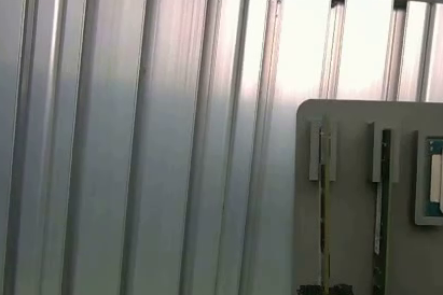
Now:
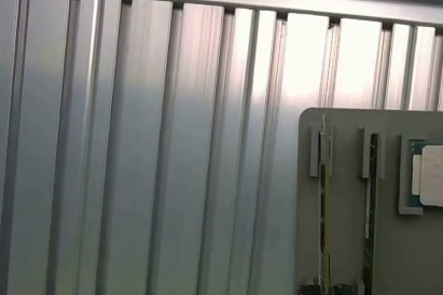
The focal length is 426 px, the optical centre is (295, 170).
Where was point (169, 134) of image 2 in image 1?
[145, 130]
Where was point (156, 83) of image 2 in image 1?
[130, 70]
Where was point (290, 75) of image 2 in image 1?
[286, 61]
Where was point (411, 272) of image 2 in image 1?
[428, 293]
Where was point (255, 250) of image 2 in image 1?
[246, 266]
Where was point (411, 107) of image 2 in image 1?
[428, 99]
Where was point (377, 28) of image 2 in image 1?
[389, 6]
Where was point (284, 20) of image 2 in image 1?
out of view
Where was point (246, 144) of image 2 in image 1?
[235, 142]
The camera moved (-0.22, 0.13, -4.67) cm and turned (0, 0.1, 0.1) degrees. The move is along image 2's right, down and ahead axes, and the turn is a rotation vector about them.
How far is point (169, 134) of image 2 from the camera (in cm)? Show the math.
Match in image 1: (145, 130)
Lens distortion: small
With the camera's turn undone = (145, 130) rotated by (0, -0.1, -0.1) degrees = (144, 130)
Shift in x = 144 - 169 = -25 px
Pixels from centre = 144 - 295 = -151 px
Depth = (focal length * move right - pixels from centre * move ahead) / shift = (426 * (-0.22) - (-151) * (-4.67)) / (-25) = (-93.72 - 705.17) / (-25) = -798.89 / (-25) = 32.0 cm
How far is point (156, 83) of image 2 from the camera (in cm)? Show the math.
Match in image 1: (130, 70)
Lens distortion: small
With the camera's turn undone = (130, 70) rotated by (0, -0.1, -0.1) degrees = (129, 70)
Shift in x = 129 - 156 = -27 px
Pixels from centre = 129 - 295 = -166 px
Depth = (focal length * move right - pixels from centre * move ahead) / shift = (426 * (-0.22) - (-166) * (-4.67)) / (-27) = (-93.72 - 775.22) / (-27) = -868.94 / (-27) = 32.2 cm
